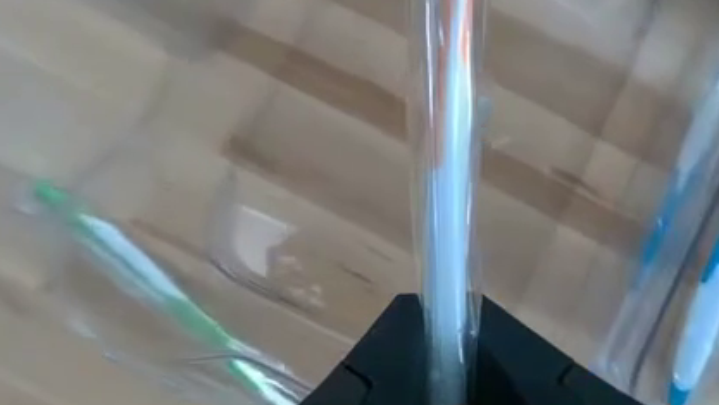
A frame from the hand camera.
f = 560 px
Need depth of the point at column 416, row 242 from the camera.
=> Roughly 256 millimetres from the viewpoint.
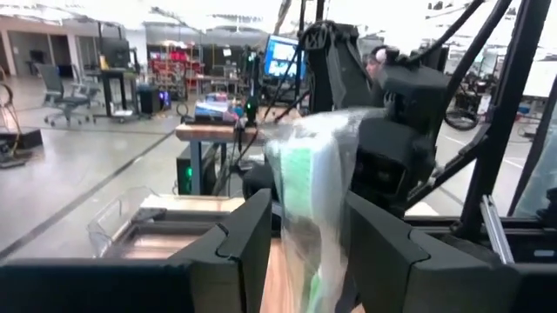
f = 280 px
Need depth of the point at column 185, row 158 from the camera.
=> Roughly 2072 millimetres from the viewpoint.
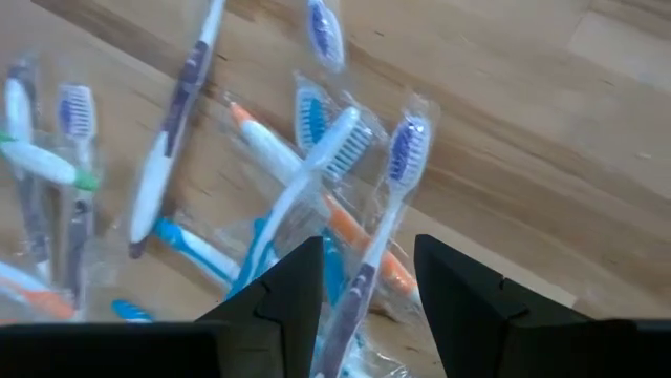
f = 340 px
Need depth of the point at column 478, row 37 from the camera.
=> Roughly 144 millimetres from the viewpoint.
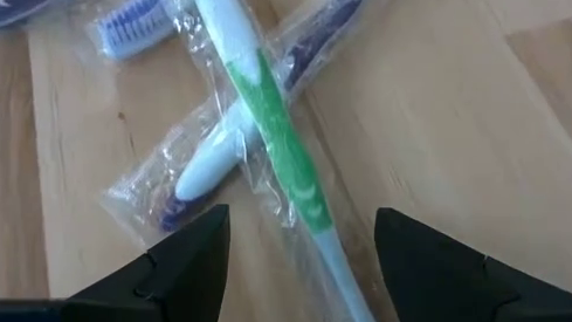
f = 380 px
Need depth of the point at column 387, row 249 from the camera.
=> Roughly 95 millimetres from the viewpoint.
